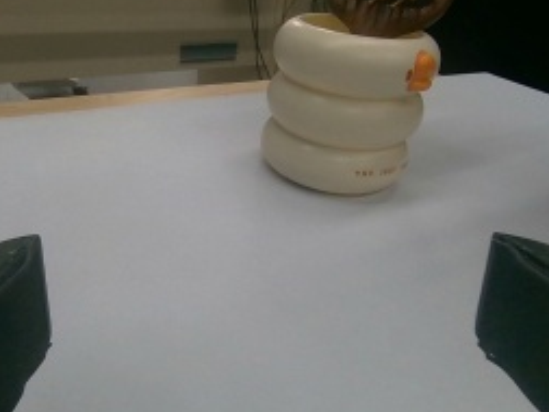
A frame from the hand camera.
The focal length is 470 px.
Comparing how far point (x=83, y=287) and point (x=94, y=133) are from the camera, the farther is point (x=94, y=133).
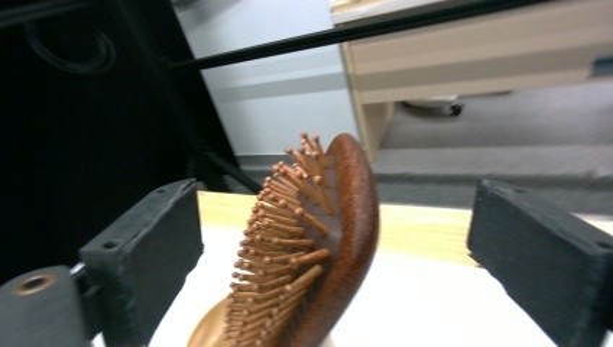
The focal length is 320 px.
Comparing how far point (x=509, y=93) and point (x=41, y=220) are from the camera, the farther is point (x=509, y=93).
